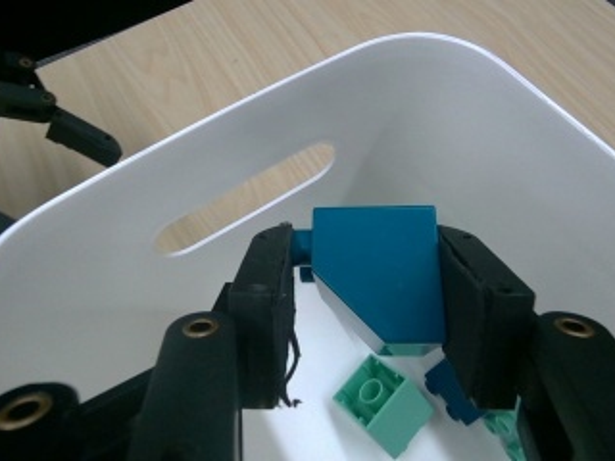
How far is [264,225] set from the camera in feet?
0.641

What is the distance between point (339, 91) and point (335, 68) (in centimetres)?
1.1

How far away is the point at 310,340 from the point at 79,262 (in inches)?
5.36

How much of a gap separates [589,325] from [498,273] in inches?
0.66

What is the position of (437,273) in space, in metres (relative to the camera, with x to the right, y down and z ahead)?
(0.029, 0.010, 0.092)

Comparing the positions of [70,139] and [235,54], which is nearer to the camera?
[70,139]

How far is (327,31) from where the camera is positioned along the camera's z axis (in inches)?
13.88

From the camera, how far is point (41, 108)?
237mm

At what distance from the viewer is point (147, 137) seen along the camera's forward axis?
0.321m

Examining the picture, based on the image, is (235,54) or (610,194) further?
(235,54)

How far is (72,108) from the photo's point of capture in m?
0.337

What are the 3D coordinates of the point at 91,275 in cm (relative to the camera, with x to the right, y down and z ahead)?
(-7.7, 1.6, 15.3)

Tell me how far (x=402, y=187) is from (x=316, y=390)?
120 mm

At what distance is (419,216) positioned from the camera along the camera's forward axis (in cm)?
9.7

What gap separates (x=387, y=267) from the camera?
0.308 ft

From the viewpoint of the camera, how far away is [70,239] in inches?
5.31

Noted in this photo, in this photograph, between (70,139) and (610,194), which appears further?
(70,139)

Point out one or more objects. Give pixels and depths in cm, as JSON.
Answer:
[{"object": "slot handle", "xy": [246, 198], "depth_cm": 29.0}, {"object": "blue brick", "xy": [379, 279], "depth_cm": 9.3}]
